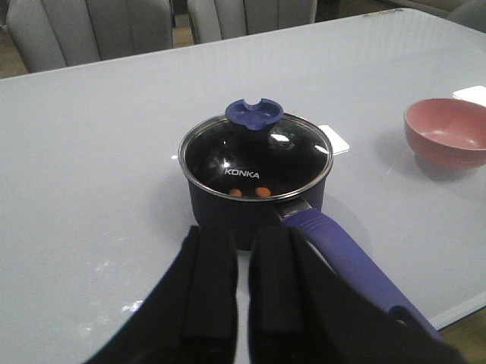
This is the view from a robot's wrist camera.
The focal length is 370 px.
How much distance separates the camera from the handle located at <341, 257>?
It's roughly 11.3 in from the lens.

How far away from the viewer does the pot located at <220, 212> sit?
The camera is 15.0 in from the pot located at <220, 212>.

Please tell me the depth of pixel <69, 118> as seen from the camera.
Close to 26.1 in.

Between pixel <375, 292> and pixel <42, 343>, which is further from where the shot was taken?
Probably pixel <42, 343>.

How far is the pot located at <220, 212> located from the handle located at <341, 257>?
They're about 5.4 in apart.

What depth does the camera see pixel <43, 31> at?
Estimated at 44.8 in.

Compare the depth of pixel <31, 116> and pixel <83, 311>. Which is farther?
Pixel <31, 116>, by depth.

